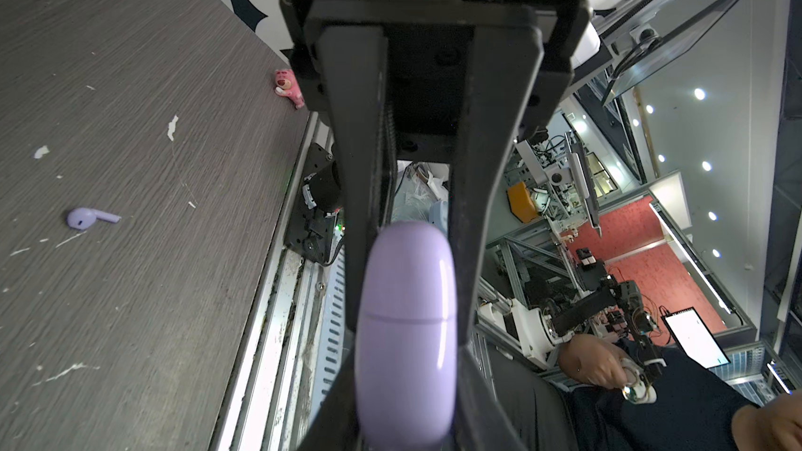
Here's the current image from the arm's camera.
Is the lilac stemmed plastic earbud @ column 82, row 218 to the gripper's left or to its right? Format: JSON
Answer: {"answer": "left"}
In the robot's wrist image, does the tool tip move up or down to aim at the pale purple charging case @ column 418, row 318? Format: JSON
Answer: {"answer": "up"}
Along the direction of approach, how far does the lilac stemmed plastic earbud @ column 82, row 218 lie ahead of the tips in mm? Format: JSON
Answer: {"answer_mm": 153}
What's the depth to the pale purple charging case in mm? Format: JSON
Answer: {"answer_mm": 62}
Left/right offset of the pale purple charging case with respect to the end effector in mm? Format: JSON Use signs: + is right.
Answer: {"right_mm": 3}
